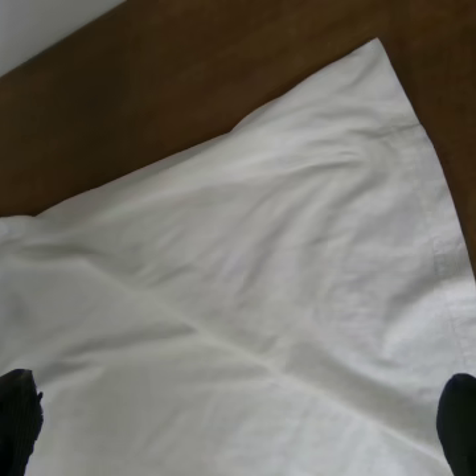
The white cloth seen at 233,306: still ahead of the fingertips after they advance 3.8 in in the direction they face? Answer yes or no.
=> Yes
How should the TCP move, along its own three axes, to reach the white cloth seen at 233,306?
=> Left: 0.2 in, down: 4.7 in, forward: 8.4 in
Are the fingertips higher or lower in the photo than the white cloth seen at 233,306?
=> Lower
